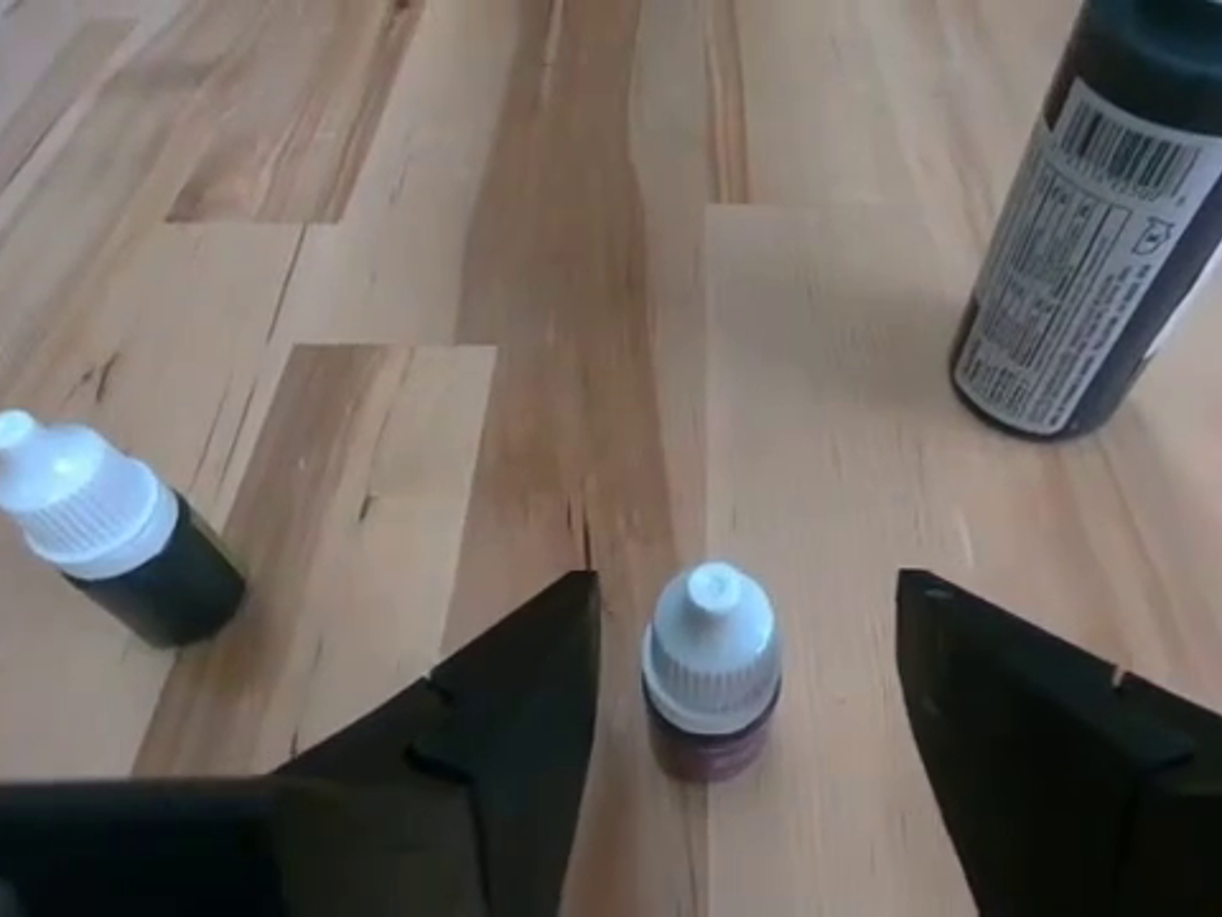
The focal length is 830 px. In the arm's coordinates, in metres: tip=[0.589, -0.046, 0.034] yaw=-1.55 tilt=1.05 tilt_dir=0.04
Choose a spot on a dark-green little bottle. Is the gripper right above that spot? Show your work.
Dark-green little bottle: at (113, 533)
Going straight down, the gripper lands at: (748, 694)
Error right in the picture: about -0.089 m
Error up in the picture: about 0.009 m
Picture right, in the arm's axes = (cos(yaw), sin(yaw)) = (cos(-1.55), sin(-1.55)) = (0.021, -1.000)
Picture up, in the arm's axes = (-sin(yaw), cos(yaw)) = (1.000, 0.021)
Move = error right * picture right + error up * picture up = -0.089 * (0.021, -1.000) + 0.009 * (1.000, 0.021) = (0.007, 0.089) m
Target = tip + move = (0.589, -0.046) + (0.007, 0.089) = (0.596, 0.043) m
Length of the move = sqrt(0.007^2 + 0.089^2) = 0.089 m
Lined up (within 0.02 m)? 0.089 >= 0.02, so no
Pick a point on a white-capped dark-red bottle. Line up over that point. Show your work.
White-capped dark-red bottle: at (709, 673)
Going straight down, the gripper lands at: (748, 694)
Error right in the picture: about -0.006 m
Error up in the picture: about -0.016 m (as if seen from straight overhead; perspective puts the point's pixel above the landing spot)
Picture right, in the arm's axes = (cos(yaw), sin(yaw)) = (cos(-1.55), sin(-1.55)) = (0.021, -1.000)
Picture up, in the arm's axes = (-sin(yaw), cos(yaw)) = (1.000, 0.021)
Move = error right * picture right + error up * picture up = -0.006 * (0.021, -1.000) + (-0.016) * (1.000, 0.021) = (-0.016, 0.006) m
Target = tip + move = (0.589, -0.046) + (-0.016, 0.006) = (0.573, -0.040) m
Length of the move = sqrt((-0.016)^2 + 0.006^2) = 0.017 m
Lined up already (within 0.02 m)? 0.017 < 0.02, so yes
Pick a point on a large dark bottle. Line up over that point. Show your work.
Large dark bottle: at (1141, 205)
Going straight down, the gripper lands at: (748, 694)
Error right in the picture: about 0.056 m
Error up in the picture: about 0.048 m
Picture right, in the arm's axes = (cos(yaw), sin(yaw)) = (cos(-1.55), sin(-1.55)) = (0.021, -1.000)
Picture up, in the arm's axes = (-sin(yaw), cos(yaw)) = (1.000, 0.021)
Move = error right * picture right + error up * picture up = 0.056 * (0.021, -1.000) + 0.048 * (1.000, 0.021) = (0.049, -0.055) m
Target = tip + move = (0.589, -0.046) + (0.049, -0.055) = (0.638, -0.101) m
Length of the move = sqrt(0.049^2 + (-0.055)^2) = 0.074 m
Lined up already (within 0.02 m)? 0.074 >= 0.02, so no
